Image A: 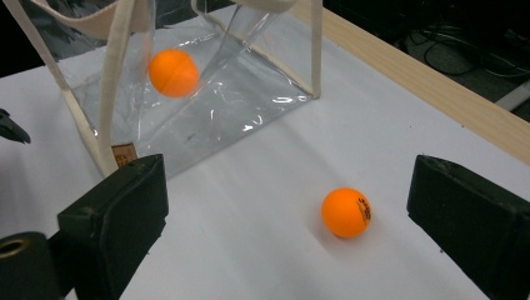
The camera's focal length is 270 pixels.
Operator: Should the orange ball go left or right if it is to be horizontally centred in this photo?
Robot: Right
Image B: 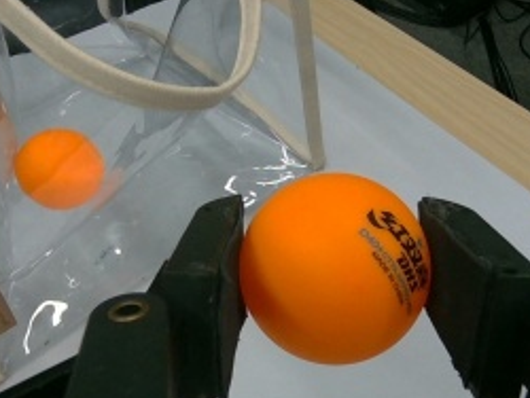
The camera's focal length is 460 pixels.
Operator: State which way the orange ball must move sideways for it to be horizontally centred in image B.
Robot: Right
